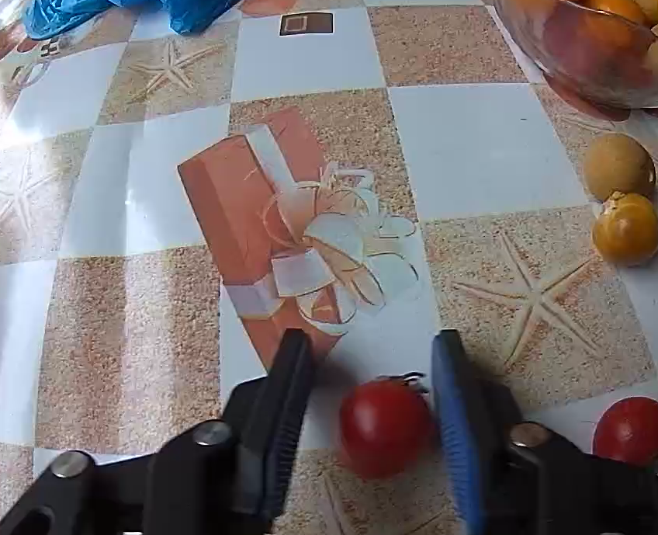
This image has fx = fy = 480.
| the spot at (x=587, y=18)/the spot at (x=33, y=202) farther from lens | the spot at (x=33, y=202) |
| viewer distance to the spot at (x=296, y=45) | 0.200 m |
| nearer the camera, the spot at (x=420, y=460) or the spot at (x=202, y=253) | the spot at (x=420, y=460) |
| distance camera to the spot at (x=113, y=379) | 0.132 m |
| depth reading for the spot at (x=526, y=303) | 0.135 m |
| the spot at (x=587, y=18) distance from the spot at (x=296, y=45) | 0.127 m |
